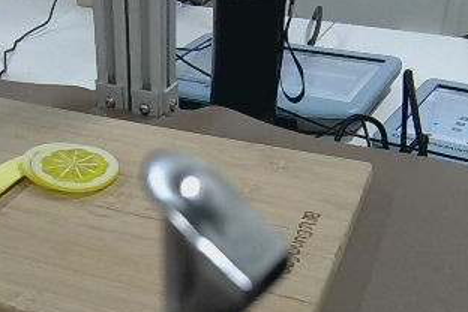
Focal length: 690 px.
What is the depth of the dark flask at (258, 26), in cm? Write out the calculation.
Actual size ≈ 6.9 cm
Opposite edges: (214, 23), (284, 28)
Apparent size = √((284 − 214)² + (28 − 23)²) = 70 px
Distance from the camera = focal length × actual size / apparent size = 690 × 6.9 / 70 = 68.0 cm
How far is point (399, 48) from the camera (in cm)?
106.3
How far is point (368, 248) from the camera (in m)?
0.435
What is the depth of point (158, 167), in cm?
7.5
